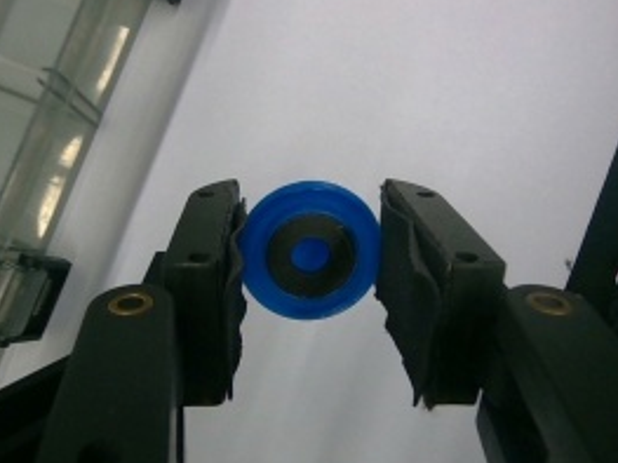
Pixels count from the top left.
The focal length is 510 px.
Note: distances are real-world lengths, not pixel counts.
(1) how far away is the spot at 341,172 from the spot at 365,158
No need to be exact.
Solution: 9mm
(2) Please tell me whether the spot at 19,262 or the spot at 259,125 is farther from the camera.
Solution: the spot at 259,125
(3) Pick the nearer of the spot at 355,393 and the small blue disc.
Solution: the small blue disc
